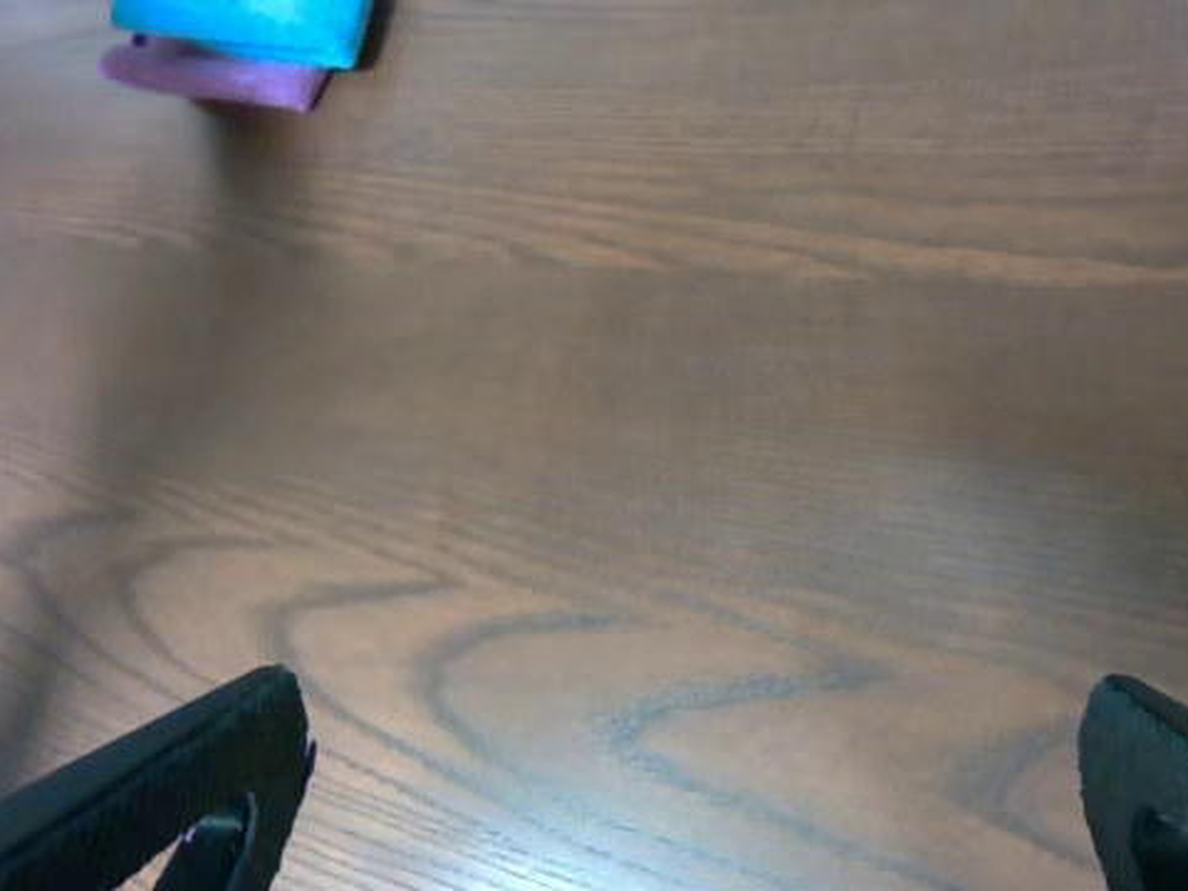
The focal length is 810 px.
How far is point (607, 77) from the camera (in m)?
0.493
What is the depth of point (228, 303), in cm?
50.2
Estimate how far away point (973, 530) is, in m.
0.319
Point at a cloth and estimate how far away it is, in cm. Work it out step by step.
Position in the image: (164, 65)
Edge pixels: (103, 57), (324, 88)
Apparent span = sqrt((324 - 103)**2 + (88 - 57)**2) = 223 px
Real span ~ 15.6 cm
Distance from the camera = focal length * real span / apparent span = 810 * 15.6 / 223 = 56.7 cm
